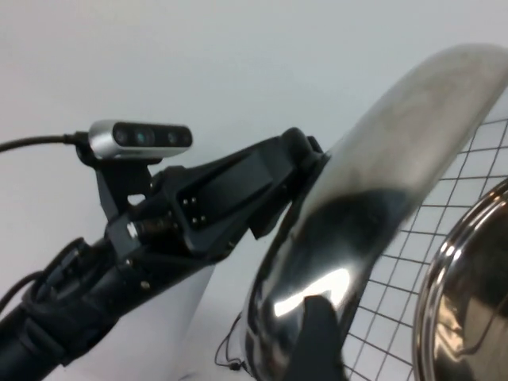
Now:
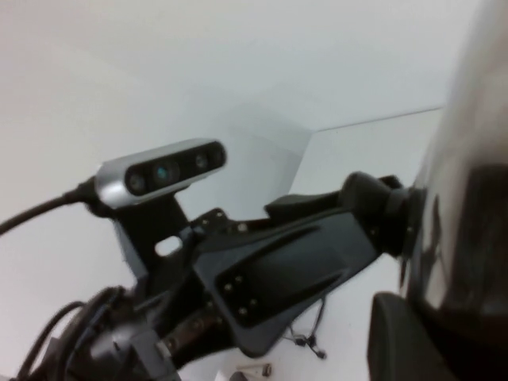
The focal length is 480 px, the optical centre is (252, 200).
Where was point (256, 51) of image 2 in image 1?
[208, 92]
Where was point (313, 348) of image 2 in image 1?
[247, 370]
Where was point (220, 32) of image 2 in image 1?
[177, 73]
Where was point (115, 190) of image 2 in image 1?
[104, 139]
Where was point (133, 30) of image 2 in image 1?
[95, 66]
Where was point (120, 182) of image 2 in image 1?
[109, 133]
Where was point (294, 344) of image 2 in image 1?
[229, 369]
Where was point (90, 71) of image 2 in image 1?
[49, 100]
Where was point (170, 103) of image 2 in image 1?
hidden
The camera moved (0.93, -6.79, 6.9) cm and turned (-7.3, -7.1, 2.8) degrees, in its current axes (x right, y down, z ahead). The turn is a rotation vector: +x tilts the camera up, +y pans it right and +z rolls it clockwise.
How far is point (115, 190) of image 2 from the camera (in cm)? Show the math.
In image 1: (104, 139)
Lens distortion: small
Corrected for the turn = (104, 139) rotated by (7.3, 7.1, -2.8) degrees = (160, 84)
Disparity in y = 84 - 190 = -106 px
Pixels from centre = 84 - 200 = -116 px
Depth = (focal length × move down - pixels from centre × move ahead) / disparity = (480 × (-6.79) - (-116) × 6.9) / (-106) = (-3259.2 - (-800.4)) / (-106) = -2458.8 / (-106) = 23.2 cm
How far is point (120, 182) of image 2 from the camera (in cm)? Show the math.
In image 1: (109, 133)
Lens distortion: small
Corrected for the turn = (109, 133) rotated by (7.3, 7.1, -2.8) degrees = (165, 78)
Disparity in y = 78 - 182 = -104 px
Pixels from centre = 78 - 200 = -122 px
Depth = (focal length × move down - pixels from centre × move ahead) / disparity = (480 × (-6.79) - (-122) × 6.9) / (-104) = (-3259.2 - (-841.8)) / (-104) = -2417.4 / (-104) = 23.2 cm
